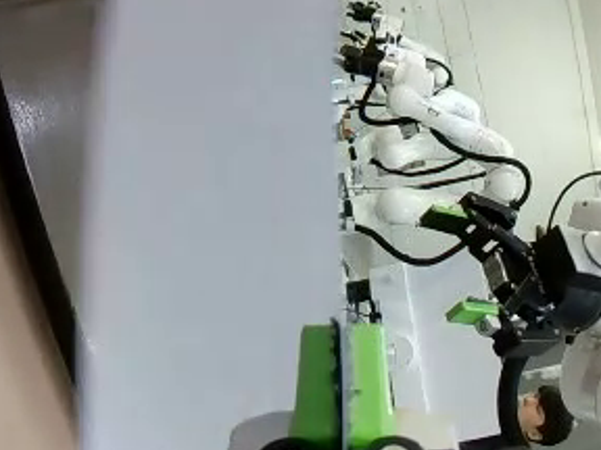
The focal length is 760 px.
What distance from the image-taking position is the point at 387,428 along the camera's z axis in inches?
4.46

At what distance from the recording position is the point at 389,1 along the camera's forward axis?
459.7cm

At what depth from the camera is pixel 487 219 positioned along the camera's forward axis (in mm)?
651

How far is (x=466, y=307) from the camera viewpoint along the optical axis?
0.560m

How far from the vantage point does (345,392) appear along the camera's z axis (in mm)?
120

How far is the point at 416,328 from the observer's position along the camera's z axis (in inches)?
91.40

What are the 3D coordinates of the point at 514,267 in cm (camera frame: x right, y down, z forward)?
(18.2, 3.9, 62.6)

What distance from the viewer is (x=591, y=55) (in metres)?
4.562

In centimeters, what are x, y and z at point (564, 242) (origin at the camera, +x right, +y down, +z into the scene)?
(22.5, 1.9, 61.8)

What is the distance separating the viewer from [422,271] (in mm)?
2370

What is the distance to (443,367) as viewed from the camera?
2.273 metres

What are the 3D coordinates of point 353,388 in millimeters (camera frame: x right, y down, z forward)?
(9, 27, 121)
